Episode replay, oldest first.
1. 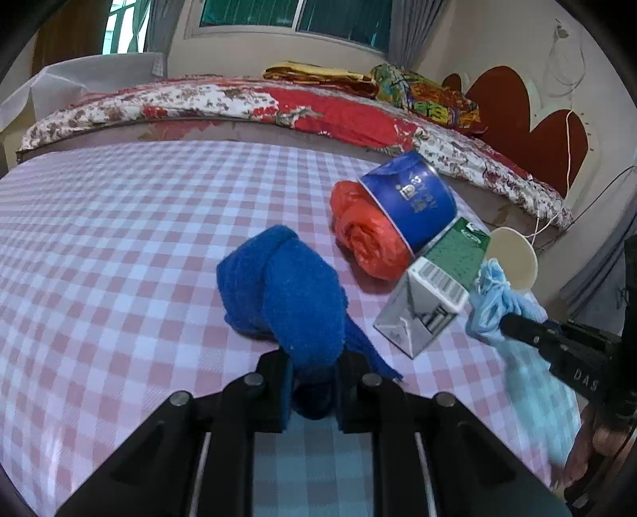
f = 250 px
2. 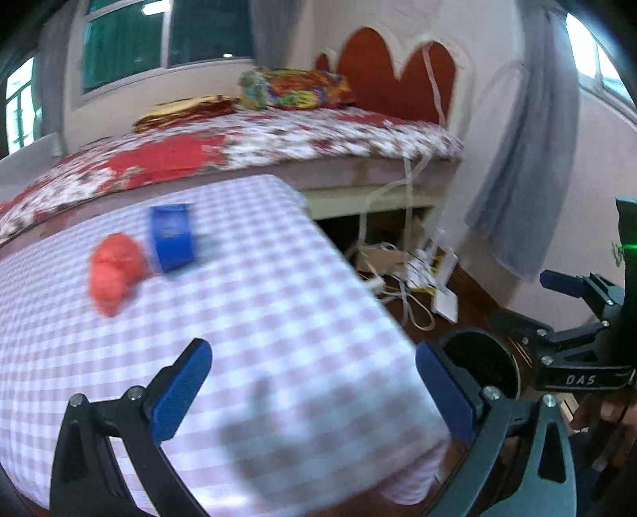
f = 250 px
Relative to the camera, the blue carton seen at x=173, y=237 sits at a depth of 9 inches.
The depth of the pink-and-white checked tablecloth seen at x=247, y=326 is 8 inches.
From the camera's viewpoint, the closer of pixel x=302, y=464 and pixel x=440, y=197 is pixel x=302, y=464.
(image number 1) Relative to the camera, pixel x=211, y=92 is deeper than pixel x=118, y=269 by 8 inches.
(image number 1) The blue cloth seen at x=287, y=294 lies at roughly 4 inches from the camera.
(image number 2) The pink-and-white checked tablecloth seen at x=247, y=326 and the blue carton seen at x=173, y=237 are 5 inches apart.
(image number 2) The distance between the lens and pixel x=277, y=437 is 6 inches.
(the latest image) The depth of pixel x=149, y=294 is 9 inches.
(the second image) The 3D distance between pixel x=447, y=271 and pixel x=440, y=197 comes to 12 inches.
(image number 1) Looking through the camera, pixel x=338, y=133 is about 15 inches away.
